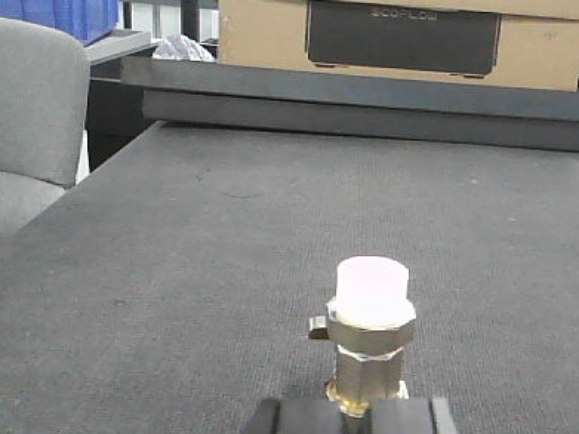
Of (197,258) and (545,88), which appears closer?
(197,258)

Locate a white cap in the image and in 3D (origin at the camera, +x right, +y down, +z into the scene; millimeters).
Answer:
(372, 288), at (35, 30, 307)

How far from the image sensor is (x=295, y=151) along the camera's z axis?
863 mm

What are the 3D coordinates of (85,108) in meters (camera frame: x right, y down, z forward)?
(-0.303, -0.161, 1.124)

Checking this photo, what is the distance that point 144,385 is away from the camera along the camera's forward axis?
0.388 meters

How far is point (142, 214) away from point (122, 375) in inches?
10.47

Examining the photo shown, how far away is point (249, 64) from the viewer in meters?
0.914

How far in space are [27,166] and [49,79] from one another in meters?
0.140

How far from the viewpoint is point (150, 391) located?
1.259ft

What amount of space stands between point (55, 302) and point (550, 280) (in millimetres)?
346

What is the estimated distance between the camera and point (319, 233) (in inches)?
24.08

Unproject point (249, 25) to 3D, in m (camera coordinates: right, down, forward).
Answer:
(-0.048, -0.231, 0.899)

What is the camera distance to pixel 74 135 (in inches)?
44.39

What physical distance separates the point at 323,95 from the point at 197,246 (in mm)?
413

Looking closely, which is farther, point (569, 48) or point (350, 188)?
point (569, 48)

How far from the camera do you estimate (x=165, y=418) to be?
1.183 feet

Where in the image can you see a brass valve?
(370, 338)

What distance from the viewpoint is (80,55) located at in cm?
109.8

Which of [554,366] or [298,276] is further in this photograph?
[298,276]
